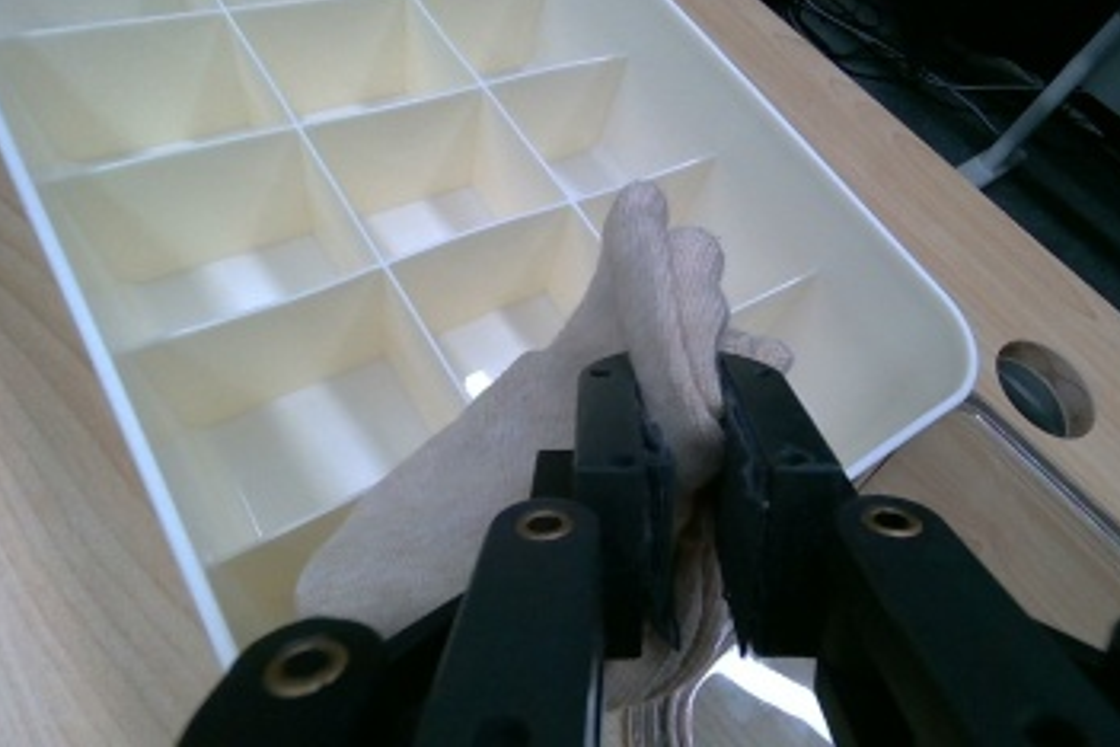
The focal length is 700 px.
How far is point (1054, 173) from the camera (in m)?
1.688
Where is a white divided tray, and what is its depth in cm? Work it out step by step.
Pixel: (320, 161)
Edge pixels: (79, 322), (773, 115)
Span in the image = sqrt((773 - 79)**2 + (322 - 115)**2) = 724 px
Actual span ~ 19.6 cm
Distance = focal length * actual span / span in the image = 700 * 19.6 / 724 = 19.0 cm
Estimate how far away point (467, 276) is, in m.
0.221
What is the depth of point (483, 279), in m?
0.228
